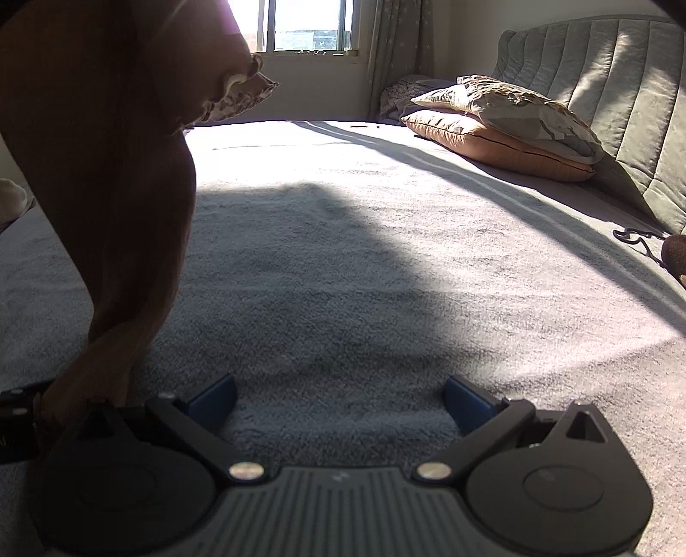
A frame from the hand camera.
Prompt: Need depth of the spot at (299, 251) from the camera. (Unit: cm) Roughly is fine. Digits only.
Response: 25

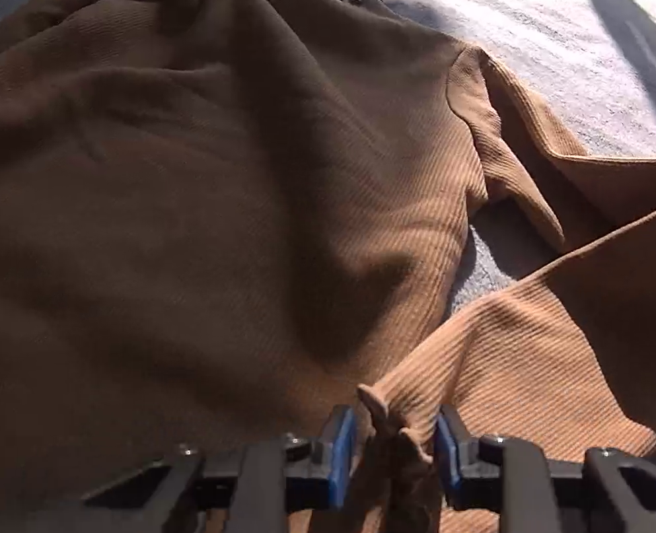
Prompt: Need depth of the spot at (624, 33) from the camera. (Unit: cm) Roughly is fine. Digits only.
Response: 49

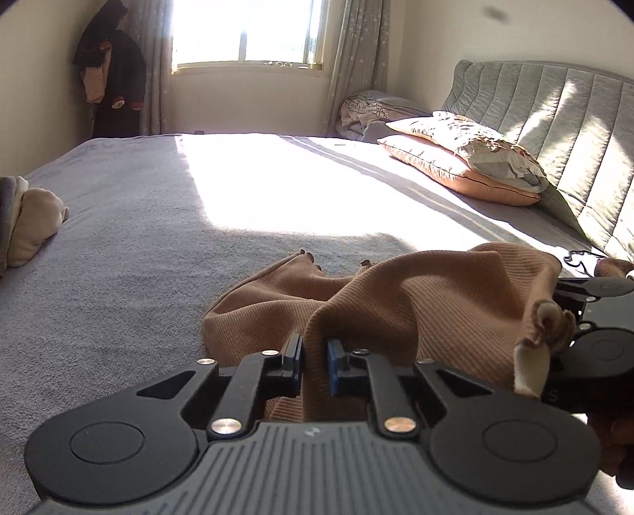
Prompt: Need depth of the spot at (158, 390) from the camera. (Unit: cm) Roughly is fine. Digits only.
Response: 7

